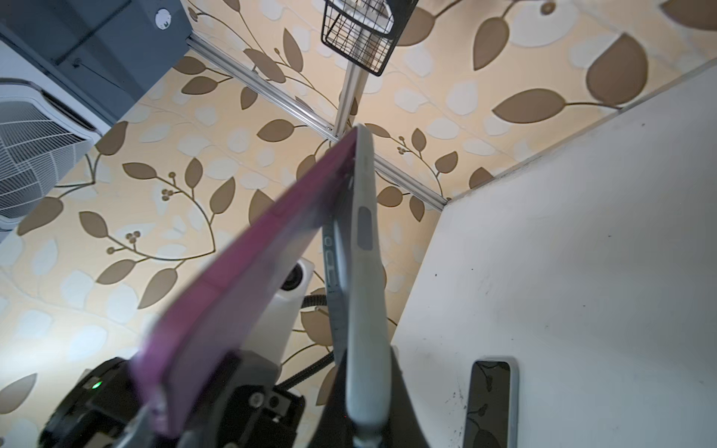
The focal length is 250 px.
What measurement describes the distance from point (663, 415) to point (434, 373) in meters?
0.316

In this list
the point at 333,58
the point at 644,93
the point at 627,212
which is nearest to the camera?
the point at 627,212

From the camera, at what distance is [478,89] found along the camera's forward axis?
1.598 feet

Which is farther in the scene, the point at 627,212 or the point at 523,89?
the point at 523,89

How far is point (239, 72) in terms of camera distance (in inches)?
31.51

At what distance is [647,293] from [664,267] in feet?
0.090

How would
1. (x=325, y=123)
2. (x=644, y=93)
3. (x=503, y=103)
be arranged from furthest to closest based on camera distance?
(x=325, y=123) > (x=503, y=103) > (x=644, y=93)

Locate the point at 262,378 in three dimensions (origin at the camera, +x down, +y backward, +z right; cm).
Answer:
(7.7, -12.8, -5.4)

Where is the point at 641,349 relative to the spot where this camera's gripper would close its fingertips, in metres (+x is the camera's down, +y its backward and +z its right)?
(0.060, -0.129, 0.245)

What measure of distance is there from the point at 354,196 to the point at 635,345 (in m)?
0.303

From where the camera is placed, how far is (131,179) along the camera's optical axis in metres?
0.681

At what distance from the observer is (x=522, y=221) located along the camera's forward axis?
450 millimetres

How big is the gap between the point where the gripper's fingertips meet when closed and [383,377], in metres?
0.033

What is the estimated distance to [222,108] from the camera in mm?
785

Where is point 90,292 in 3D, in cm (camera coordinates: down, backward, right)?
(17.0, -61.1, -67.6)

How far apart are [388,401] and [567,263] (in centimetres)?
37.5

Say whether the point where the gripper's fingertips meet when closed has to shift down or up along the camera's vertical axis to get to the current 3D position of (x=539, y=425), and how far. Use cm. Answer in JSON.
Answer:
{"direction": "down", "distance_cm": 15.7}

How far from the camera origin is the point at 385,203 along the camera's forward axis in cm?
85.8

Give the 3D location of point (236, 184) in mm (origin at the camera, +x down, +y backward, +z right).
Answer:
(-94, -748, -392)

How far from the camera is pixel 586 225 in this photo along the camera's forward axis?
0.334m

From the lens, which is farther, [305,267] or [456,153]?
[456,153]

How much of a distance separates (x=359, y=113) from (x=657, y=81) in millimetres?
572

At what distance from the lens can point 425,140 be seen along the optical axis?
67.7 centimetres

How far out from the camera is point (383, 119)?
0.686m

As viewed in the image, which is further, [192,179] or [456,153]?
[192,179]

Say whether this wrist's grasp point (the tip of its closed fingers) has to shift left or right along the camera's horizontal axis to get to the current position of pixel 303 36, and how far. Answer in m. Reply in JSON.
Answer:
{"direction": "left", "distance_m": 0.148}

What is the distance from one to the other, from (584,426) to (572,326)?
0.091 meters
